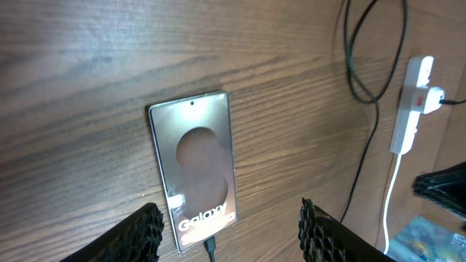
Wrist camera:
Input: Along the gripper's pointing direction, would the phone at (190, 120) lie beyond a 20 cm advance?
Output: No
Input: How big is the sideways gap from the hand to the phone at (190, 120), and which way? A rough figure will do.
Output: 4 cm to the left
